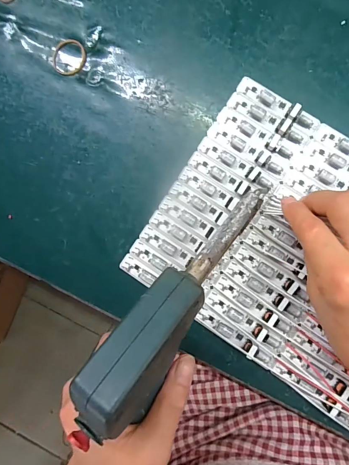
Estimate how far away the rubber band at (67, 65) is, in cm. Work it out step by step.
Opposite edges: (69, 38), (69, 76)
Physical size ≈ 3.3 cm
Size in the image = 76 − 38 = 38 px
Focal length ≈ 320 px
Depth = focal length × physical size ÷ size in the image = 320 × 3.3 ÷ 38 = 27.8 cm
